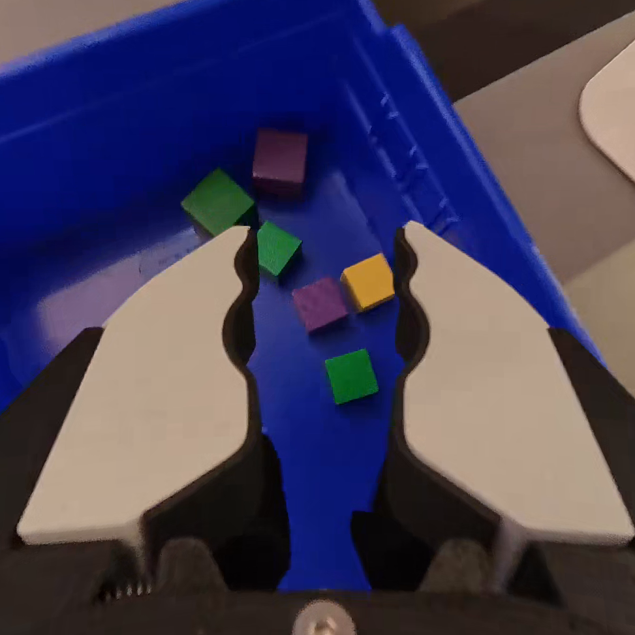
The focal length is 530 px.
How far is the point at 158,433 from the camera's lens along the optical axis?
0.075m

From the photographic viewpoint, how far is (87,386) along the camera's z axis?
0.082 metres

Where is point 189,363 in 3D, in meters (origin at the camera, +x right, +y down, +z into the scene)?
(-0.021, 0.007, 0.086)

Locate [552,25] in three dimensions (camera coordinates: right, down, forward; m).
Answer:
(0.138, -0.173, 0.292)

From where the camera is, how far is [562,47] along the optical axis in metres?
0.290

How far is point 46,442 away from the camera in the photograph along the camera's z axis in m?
0.074

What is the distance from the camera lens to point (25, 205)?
226mm

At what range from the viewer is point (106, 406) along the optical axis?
79 mm

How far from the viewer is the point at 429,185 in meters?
0.196

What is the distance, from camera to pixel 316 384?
0.830ft

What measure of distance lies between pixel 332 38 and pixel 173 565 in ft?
0.680

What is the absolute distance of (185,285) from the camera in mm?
103

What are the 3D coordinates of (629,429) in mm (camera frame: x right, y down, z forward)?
(44, 15, 75)
